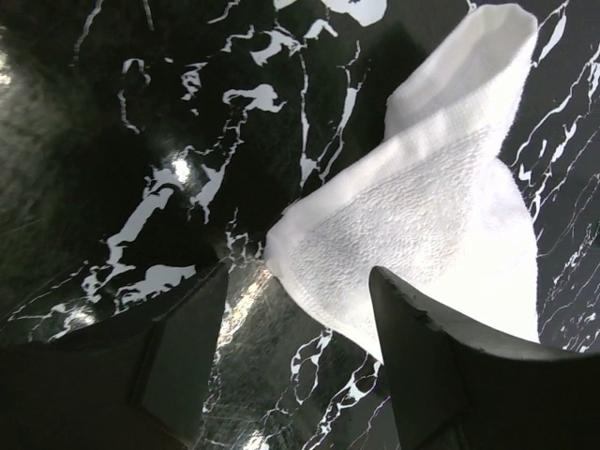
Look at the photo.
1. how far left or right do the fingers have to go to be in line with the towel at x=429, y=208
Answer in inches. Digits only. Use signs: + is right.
+2.2
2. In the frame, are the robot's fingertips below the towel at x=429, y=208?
yes
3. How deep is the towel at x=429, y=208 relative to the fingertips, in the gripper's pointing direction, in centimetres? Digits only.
2.3
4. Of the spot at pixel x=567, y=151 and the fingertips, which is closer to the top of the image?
the spot at pixel x=567, y=151
